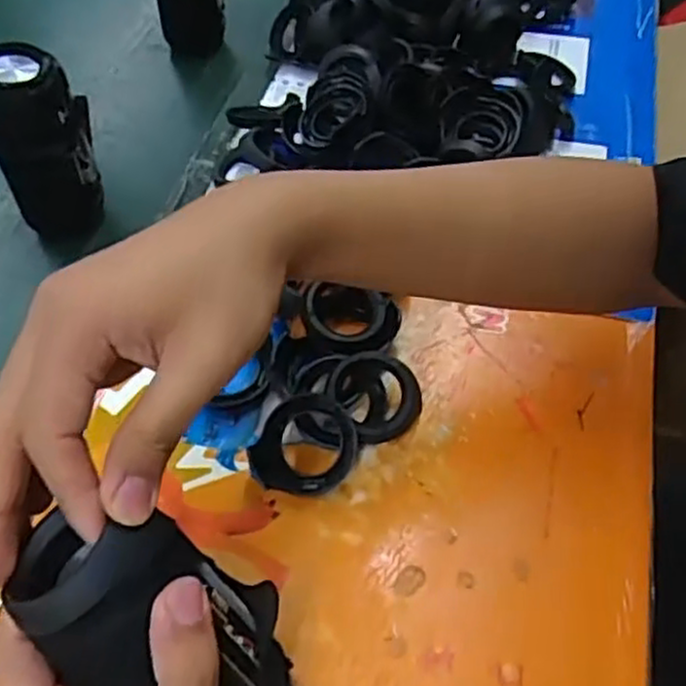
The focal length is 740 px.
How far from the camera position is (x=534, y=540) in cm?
44.8

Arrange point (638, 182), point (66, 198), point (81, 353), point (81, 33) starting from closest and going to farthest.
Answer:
1. point (81, 353)
2. point (638, 182)
3. point (66, 198)
4. point (81, 33)

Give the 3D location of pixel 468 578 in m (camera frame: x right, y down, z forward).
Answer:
(0.074, 0.138, 0.436)

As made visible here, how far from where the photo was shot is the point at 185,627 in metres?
0.288

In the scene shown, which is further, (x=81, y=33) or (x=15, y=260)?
(x=81, y=33)

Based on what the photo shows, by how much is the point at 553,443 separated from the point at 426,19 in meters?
0.442

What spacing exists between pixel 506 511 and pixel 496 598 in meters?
0.055

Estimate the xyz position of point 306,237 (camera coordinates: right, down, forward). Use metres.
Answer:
(-0.015, -0.046, 0.329)

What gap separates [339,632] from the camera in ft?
1.388

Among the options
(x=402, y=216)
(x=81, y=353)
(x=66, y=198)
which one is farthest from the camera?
(x=66, y=198)

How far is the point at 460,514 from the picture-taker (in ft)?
1.511

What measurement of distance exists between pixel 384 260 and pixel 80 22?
980 millimetres

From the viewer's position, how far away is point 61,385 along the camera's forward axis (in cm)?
28.0

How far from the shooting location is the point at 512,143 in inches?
23.34

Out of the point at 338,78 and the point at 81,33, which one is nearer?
the point at 338,78

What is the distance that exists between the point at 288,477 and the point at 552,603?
0.174m

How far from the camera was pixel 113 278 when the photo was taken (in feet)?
0.954

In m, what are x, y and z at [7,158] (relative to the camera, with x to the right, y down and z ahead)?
(-0.248, -0.138, 0.568)

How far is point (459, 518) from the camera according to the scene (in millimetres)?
459

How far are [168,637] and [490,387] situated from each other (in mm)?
297

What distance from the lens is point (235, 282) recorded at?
1.003 feet

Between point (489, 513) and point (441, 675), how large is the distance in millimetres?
100

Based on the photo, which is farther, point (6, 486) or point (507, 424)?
point (507, 424)
